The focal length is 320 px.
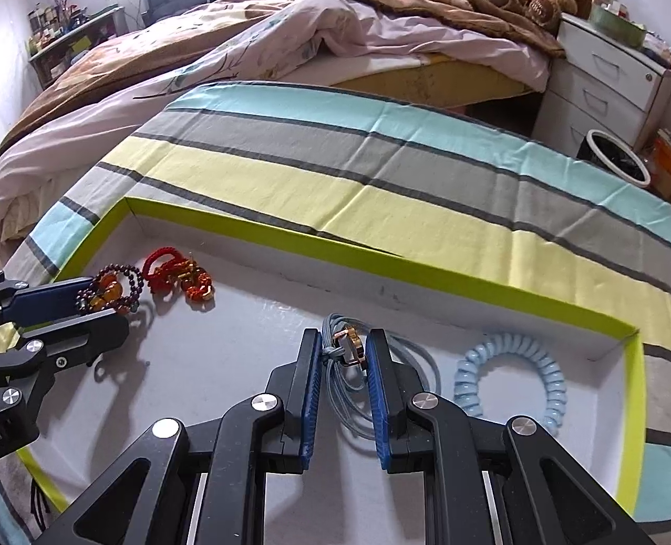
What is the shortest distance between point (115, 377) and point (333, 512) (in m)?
0.119

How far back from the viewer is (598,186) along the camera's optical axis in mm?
185

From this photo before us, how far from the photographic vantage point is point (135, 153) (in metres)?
0.244

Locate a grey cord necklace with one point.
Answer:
(338, 351)

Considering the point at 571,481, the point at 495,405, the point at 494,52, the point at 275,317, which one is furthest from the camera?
the point at 494,52

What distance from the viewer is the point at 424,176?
0.197 meters

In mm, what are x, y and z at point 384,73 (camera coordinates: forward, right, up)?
(640, 112, 458)

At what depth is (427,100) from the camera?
0.744 m

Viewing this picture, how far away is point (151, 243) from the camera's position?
17.4 cm

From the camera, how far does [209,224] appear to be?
0.487 ft

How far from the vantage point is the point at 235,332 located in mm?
141

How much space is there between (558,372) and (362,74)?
70.6cm

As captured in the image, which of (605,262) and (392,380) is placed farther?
(605,262)

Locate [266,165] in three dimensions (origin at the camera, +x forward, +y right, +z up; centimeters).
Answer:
(21.4, -4.9, 7.4)

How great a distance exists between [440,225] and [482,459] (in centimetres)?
13.3

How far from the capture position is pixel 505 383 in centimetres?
11.8

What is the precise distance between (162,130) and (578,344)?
0.362m

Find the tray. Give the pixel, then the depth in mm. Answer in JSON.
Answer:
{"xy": [237, 379], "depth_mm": 129}

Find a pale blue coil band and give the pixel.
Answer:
(509, 379)

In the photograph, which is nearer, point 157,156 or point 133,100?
point 157,156
